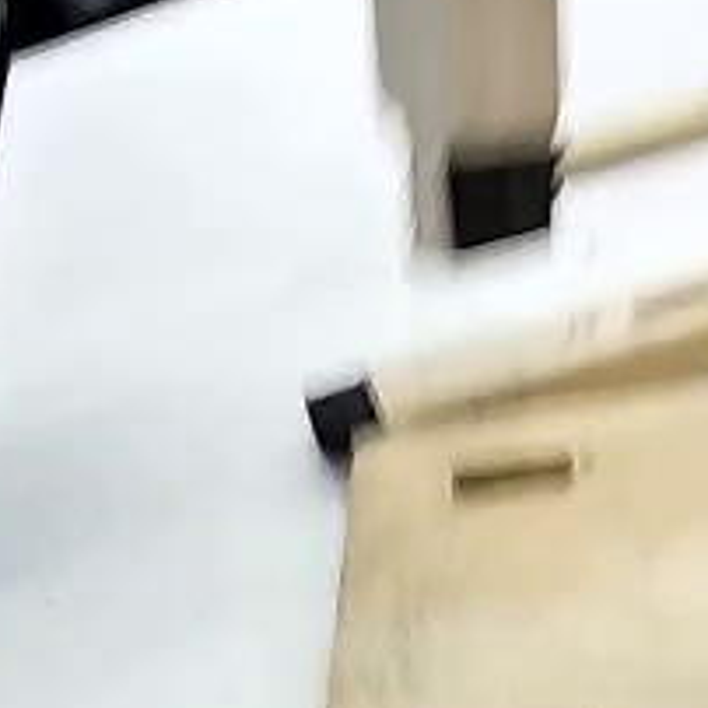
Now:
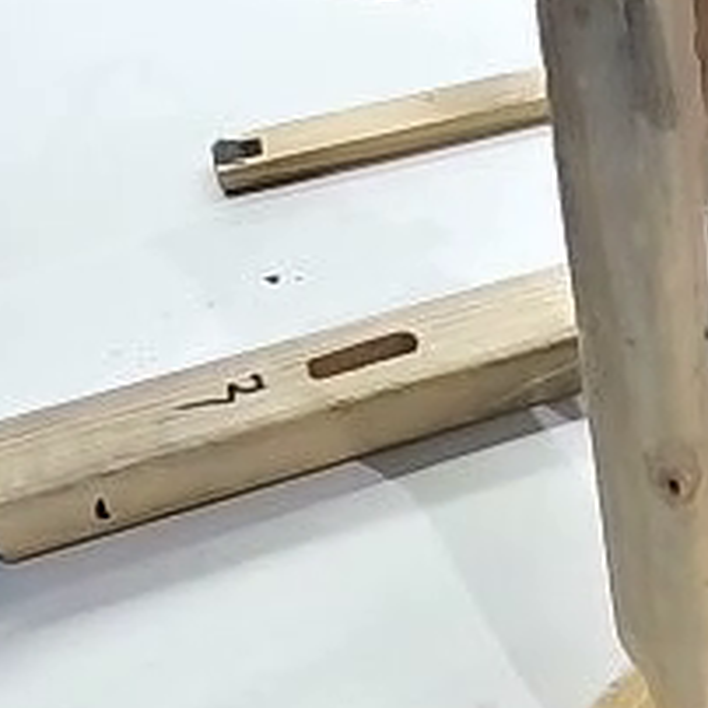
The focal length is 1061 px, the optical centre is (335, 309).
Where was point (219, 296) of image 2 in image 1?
[554, 264]
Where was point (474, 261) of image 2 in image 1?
out of view
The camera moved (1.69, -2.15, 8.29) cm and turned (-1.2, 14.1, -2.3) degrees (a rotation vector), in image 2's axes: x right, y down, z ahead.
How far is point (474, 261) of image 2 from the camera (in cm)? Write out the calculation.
In image 1: out of view, so can't triangulate
Depth by eye: about 34.5 cm
